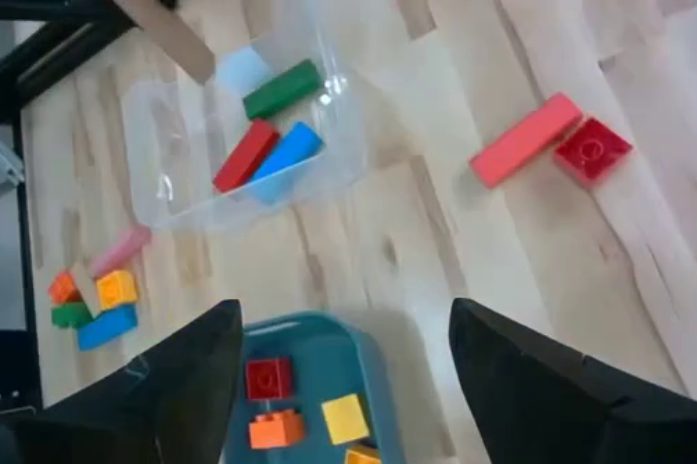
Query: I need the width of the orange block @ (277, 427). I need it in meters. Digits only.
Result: 0.026
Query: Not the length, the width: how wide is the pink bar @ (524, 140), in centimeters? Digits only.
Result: 2.5
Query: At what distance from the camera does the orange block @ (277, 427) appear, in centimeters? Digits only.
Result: 34.4
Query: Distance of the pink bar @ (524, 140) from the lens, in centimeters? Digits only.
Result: 31.2
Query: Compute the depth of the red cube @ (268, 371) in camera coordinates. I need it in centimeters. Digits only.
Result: 36.8
